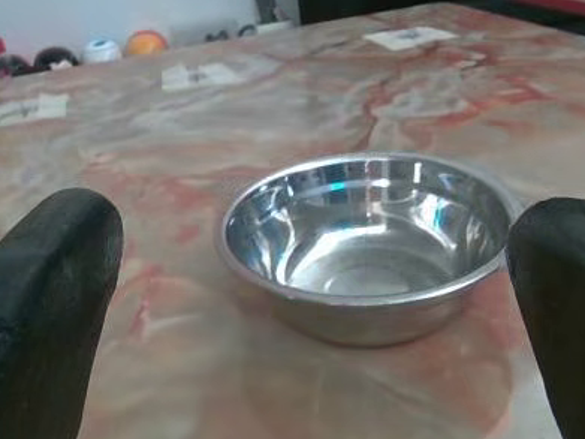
How far off is the point at column 38, row 69 from the point at column 288, row 270, in centimeters?
Answer:
115.9 cm
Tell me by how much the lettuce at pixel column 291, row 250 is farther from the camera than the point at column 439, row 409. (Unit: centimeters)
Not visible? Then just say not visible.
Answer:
not visible
Distance of the point at column 240, row 200 from the lens, in centimeters?
Answer:
32.5 cm
Find the bowl and give the pixel. Not visible? Then just say not visible.
Answer:
column 367, row 237
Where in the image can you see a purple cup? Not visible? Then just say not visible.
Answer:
not visible
